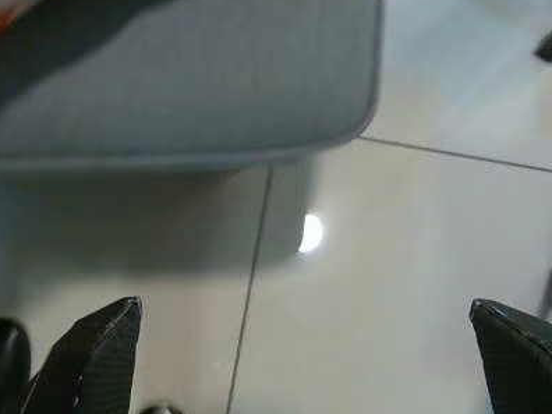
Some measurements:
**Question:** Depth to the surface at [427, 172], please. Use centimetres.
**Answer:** 65.5 centimetres

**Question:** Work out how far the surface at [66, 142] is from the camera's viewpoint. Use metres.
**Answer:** 0.272 metres

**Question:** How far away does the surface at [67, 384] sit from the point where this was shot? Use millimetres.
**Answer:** 79 millimetres

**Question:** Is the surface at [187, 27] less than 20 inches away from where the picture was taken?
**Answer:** yes

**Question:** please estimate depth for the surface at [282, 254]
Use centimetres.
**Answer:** 63.5 centimetres

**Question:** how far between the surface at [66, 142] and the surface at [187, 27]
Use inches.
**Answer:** 3.2 inches

